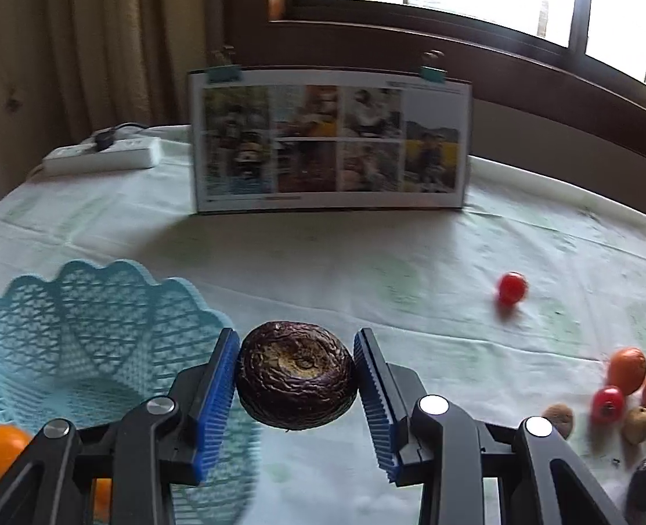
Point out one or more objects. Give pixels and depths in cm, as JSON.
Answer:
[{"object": "wrinkled dark fruit", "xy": [295, 380], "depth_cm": 10.1}, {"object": "blue lattice basket", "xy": [25, 333], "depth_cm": 17.5}]

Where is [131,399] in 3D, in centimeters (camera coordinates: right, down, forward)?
(-11.5, 8.5, 18.3)

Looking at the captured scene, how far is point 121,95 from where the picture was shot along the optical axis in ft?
2.031

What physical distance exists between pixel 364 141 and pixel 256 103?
112 millimetres

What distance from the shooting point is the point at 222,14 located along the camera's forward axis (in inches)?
24.92

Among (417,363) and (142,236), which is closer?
(417,363)

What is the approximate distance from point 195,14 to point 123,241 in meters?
0.569

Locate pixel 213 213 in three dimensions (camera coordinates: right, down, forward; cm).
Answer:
(-11.0, -4.9, 34.5)

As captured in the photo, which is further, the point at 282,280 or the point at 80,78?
the point at 80,78

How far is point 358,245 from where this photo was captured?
322 mm

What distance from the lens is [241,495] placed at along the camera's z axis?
0.111m

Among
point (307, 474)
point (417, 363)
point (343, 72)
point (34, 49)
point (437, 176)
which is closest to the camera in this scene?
point (307, 474)

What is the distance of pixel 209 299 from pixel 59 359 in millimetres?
123

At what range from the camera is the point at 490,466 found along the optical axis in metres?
0.065

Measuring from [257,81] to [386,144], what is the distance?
142 millimetres

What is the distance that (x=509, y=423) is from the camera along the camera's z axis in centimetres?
19.1

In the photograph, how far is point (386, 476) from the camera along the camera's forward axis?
0.167 metres

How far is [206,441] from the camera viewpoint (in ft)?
0.230
